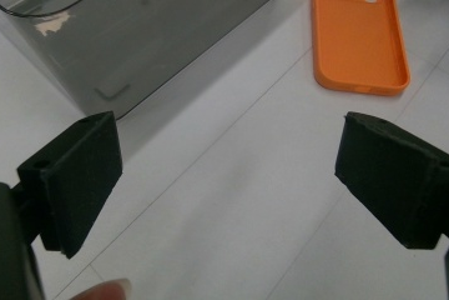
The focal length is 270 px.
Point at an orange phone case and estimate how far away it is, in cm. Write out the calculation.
Position in the image: (359, 59)
Opposite edges: (313, 47), (403, 47)
Span in the image = 403 - 313 = 90 px
Real span ~ 8.0 cm
Distance from the camera = focal length * real span / span in the image = 270 * 8.0 / 90 = 24.0 cm
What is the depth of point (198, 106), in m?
0.210
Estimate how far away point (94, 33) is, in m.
0.132
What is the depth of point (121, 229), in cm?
17.2
